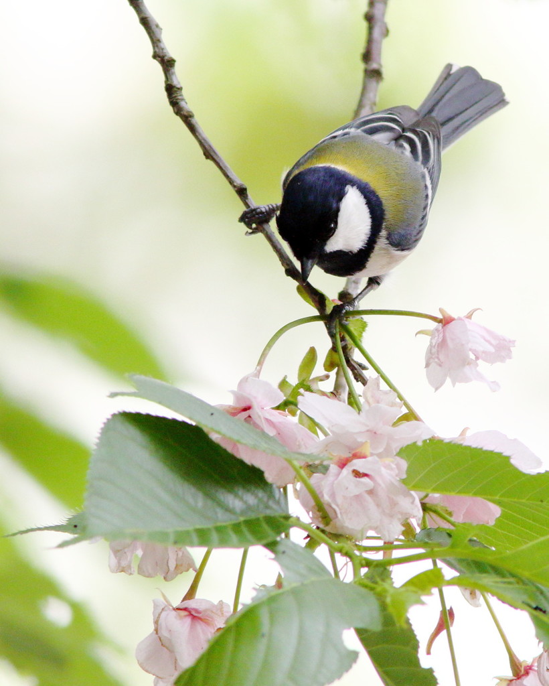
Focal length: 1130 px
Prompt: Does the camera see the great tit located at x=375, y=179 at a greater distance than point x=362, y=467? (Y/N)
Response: Y

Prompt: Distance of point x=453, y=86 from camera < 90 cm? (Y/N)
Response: Y

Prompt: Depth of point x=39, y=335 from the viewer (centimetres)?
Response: ~30.2 cm

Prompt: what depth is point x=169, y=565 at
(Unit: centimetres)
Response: ~20.1 cm

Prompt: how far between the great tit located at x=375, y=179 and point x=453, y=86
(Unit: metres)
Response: ~0.088 m

